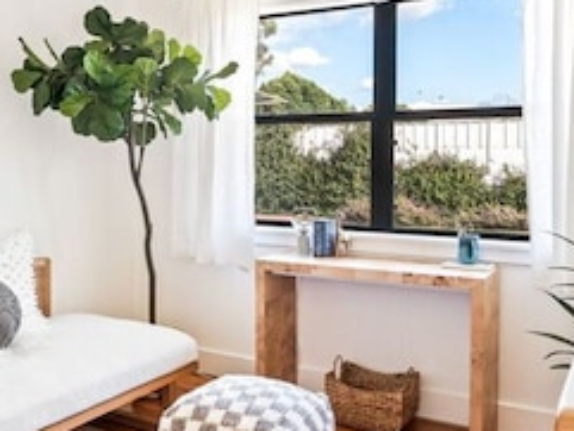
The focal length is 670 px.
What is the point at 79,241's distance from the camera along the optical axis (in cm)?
388

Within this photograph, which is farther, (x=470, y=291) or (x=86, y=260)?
(x=86, y=260)

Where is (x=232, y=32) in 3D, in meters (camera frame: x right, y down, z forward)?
(-0.32, -1.03, 3.66)

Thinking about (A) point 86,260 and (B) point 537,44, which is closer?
(B) point 537,44

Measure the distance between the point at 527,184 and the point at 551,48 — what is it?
0.61 metres

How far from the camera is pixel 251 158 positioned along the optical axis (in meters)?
3.69

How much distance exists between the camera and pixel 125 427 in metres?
3.24

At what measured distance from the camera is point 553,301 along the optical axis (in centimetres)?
316

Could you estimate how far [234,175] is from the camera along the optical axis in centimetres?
371

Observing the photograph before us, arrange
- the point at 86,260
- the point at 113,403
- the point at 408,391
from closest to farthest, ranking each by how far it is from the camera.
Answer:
the point at 113,403 < the point at 408,391 < the point at 86,260

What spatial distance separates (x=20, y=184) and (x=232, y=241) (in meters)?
1.20

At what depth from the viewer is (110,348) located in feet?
9.76

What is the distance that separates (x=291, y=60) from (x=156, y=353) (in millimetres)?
1799

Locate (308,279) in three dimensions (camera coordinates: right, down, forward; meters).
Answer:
(0.10, 0.34, 3.70)

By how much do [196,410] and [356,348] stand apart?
149cm

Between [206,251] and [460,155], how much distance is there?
4.86 feet

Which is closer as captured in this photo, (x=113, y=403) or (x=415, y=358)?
(x=113, y=403)

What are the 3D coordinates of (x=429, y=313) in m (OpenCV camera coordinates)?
(0.68, 0.47, 3.42)

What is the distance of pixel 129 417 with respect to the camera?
334 cm

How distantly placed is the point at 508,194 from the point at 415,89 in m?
0.69

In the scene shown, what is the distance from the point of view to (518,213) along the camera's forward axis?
3330 mm

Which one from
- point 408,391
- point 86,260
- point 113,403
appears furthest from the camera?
point 86,260

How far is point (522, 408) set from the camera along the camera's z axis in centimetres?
326
